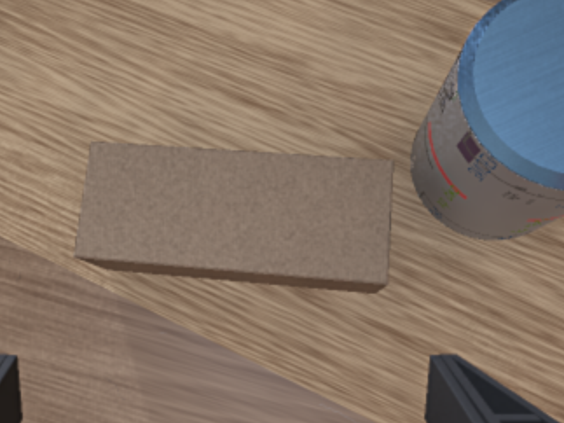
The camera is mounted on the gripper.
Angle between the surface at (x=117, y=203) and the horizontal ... 0 degrees
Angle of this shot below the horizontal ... 79 degrees
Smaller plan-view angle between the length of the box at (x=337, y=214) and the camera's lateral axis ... 5 degrees
